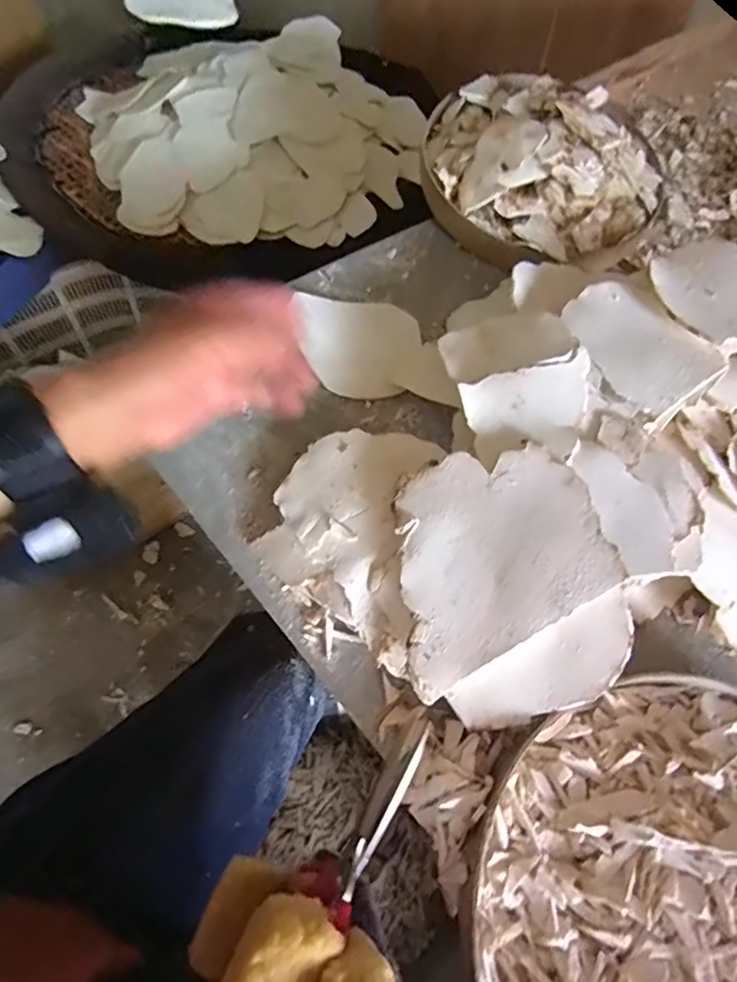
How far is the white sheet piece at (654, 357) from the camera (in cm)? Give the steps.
Edges: (568, 303), (695, 392)
True size ≈ 14.4 cm
Size in the image = sqrt((695 - 568)^2 + (392 - 303)^2) = 155 px
Focal length ≈ 570 px
Depth = focal length * true size / size in the image = 570 * 14.4 / 155 = 53.0 cm
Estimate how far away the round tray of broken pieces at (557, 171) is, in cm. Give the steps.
Edges: (421, 171), (661, 171)
True size ≈ 29.5 cm
Size in the image = 661 - 421 = 240 px
Depth = focal length * true size / size in the image = 570 * 29.5 / 240 = 70.1 cm
